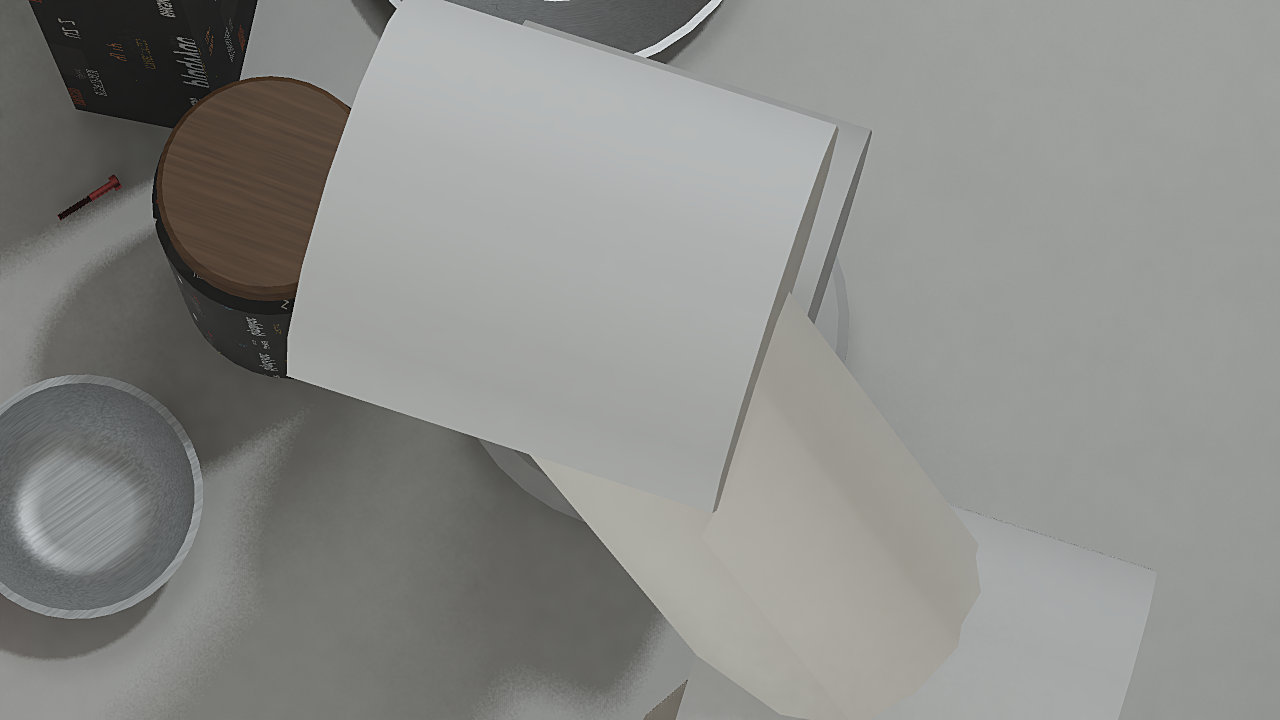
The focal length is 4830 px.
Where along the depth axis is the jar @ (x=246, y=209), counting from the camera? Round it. ~1.6 m
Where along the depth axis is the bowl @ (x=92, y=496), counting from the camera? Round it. ~1.7 m
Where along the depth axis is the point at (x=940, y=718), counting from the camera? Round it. ~1.3 m
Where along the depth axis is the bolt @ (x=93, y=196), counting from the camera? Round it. ~1.7 m
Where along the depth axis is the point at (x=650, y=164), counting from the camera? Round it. ~1.2 m
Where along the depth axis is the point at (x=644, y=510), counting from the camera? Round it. ~1.3 m
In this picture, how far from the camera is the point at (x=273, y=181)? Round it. ~1.6 m
